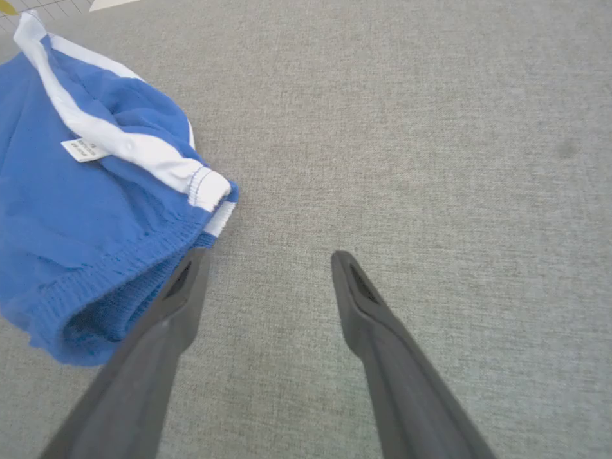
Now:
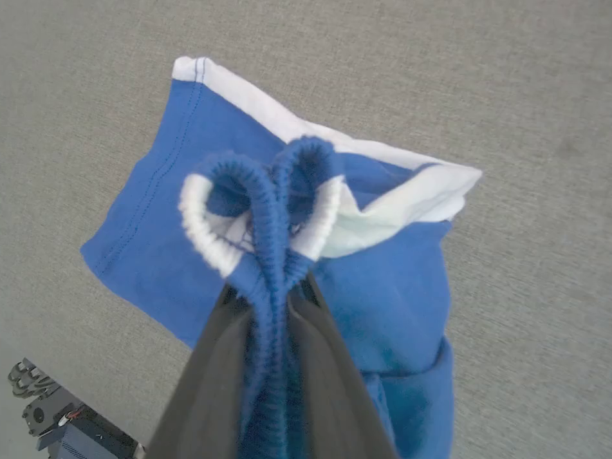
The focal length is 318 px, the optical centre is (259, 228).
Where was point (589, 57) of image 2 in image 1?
[342, 78]
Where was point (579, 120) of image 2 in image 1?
[347, 123]
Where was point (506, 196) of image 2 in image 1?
[307, 199]
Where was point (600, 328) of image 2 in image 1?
[434, 295]
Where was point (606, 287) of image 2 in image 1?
[422, 252]
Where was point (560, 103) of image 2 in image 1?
[329, 116]
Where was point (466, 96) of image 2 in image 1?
[256, 131]
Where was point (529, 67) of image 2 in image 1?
[299, 98]
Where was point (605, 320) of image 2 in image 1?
[435, 285]
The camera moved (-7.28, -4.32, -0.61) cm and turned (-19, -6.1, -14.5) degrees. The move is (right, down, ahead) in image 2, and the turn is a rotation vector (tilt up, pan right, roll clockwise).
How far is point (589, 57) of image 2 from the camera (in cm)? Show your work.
Same point in image 1: (342, 78)
Lens distortion: too large to triangulate
Estimated depth ~ 15.7 cm
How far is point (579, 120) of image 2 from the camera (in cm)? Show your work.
Same point in image 1: (347, 123)
Lens distortion: too large to triangulate
Estimated depth ~ 15.4 cm
